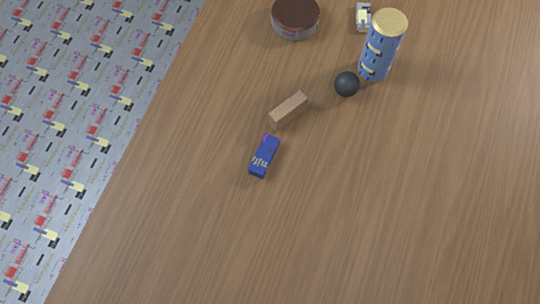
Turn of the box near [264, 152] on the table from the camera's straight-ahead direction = 24°
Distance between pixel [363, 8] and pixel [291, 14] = 13.7 cm
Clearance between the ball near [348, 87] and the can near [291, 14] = 10.0 cm
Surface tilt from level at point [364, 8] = 0°
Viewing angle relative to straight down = 23°
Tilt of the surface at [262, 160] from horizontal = 0°
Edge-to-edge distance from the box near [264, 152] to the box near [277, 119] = 1.6 cm
